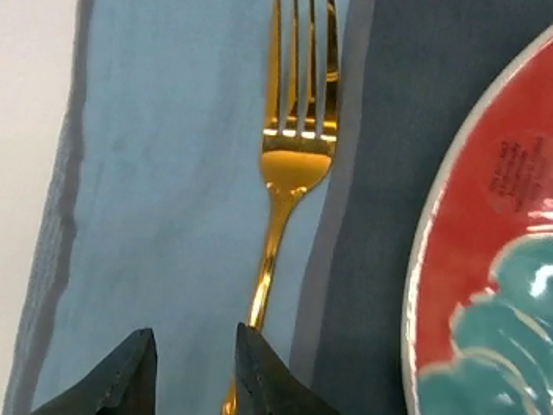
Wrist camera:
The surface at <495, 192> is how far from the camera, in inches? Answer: 7.3 in
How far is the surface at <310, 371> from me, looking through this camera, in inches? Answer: 8.0 in
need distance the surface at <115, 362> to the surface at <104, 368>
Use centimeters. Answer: 0.3 cm
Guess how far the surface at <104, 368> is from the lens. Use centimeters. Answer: 11.2 cm
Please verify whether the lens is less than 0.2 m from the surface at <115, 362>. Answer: yep
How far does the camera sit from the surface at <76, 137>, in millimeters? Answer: 253 mm
